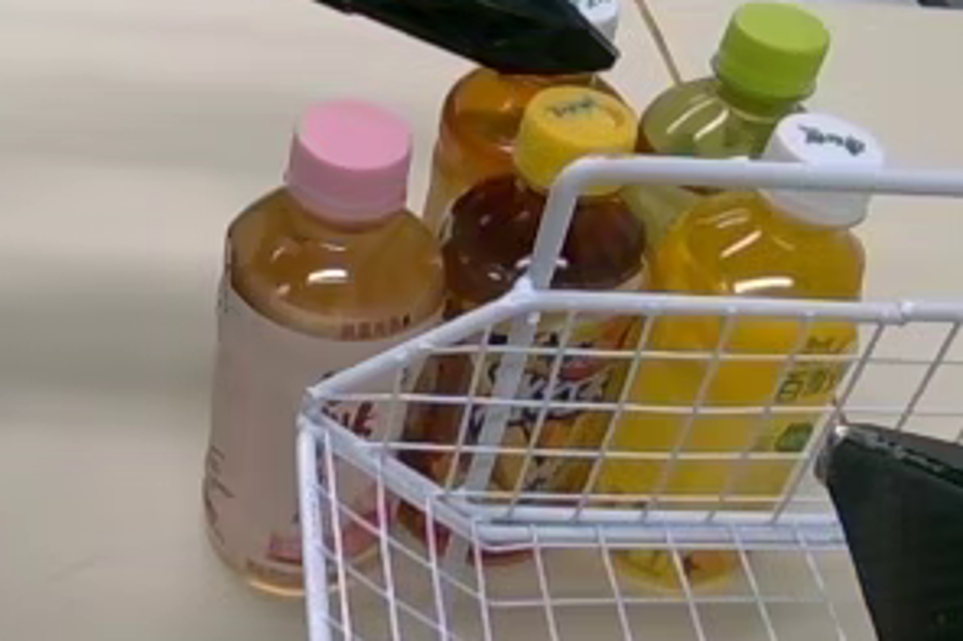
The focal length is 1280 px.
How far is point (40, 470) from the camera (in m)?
0.434
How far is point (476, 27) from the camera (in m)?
0.366
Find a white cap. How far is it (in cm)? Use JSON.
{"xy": [811, 138], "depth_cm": 34.2}
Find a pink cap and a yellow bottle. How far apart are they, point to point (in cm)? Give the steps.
Pink cap: pixel (349, 154), depth ≈ 32.1 cm
Yellow bottle: pixel (733, 398), depth ≈ 33.8 cm
Difference across the image ≈ 12.0 cm
Depth difference = 33.8 − 32.1 = 1.7 cm
Total distance = √(difference across the image² + depth difference²) = √(12.0² + 1.7²) = 12.1 cm
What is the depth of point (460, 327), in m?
0.215
